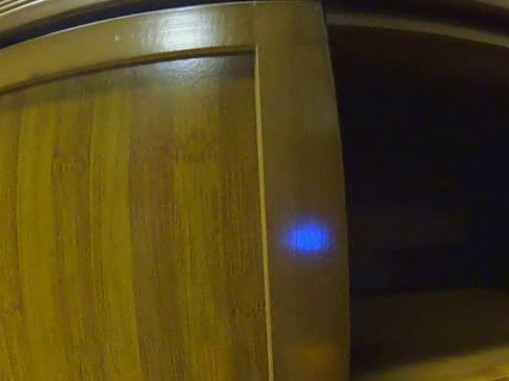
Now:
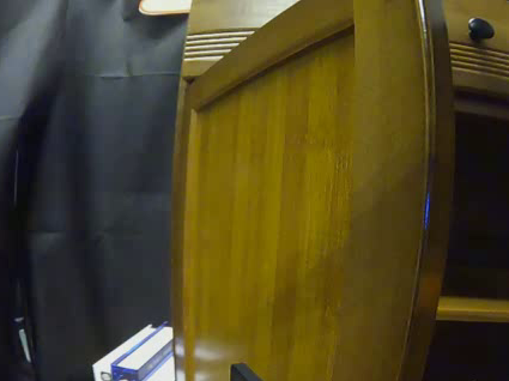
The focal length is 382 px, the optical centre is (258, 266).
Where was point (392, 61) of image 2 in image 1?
moved
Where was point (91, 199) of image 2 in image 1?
out of view
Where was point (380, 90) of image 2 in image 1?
moved
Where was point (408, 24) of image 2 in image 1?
moved
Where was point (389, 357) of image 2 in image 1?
moved
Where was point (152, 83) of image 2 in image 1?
out of view
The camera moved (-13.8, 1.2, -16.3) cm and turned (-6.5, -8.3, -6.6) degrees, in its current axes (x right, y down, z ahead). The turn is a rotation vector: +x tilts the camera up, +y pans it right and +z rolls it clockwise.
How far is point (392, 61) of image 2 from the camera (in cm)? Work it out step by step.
In image 1: it moved, so can't triangulate
Depth ≈ 10.6 cm
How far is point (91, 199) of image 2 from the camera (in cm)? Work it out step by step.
In image 1: out of view, so can't triangulate
Depth ≈ 70.8 cm
